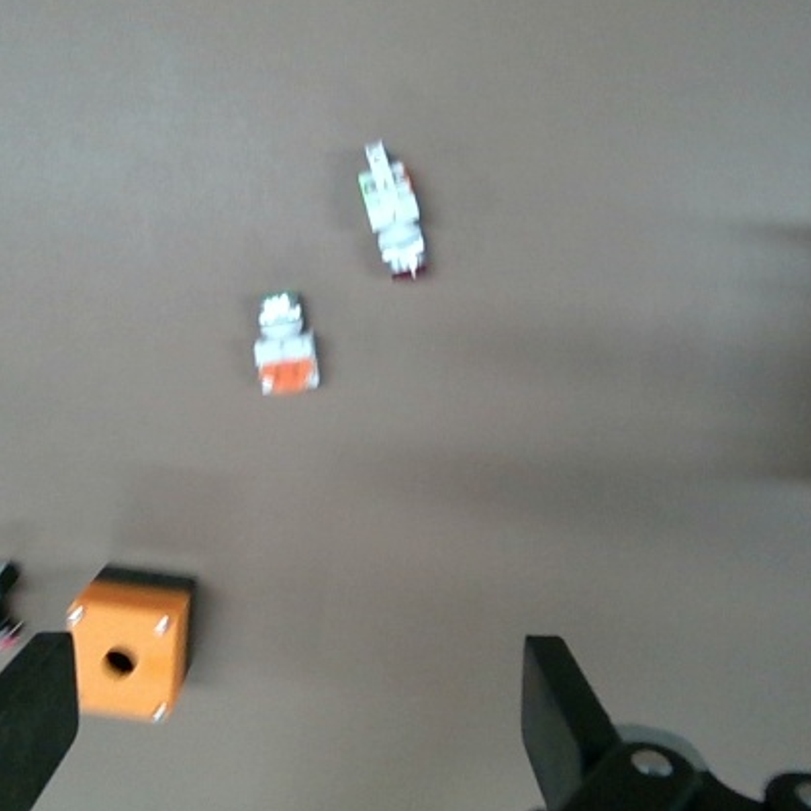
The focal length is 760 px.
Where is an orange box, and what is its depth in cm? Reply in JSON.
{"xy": [130, 621], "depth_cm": 49.4}
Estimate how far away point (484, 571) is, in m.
0.54
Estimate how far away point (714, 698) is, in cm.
55.5
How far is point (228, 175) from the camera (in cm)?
49.7
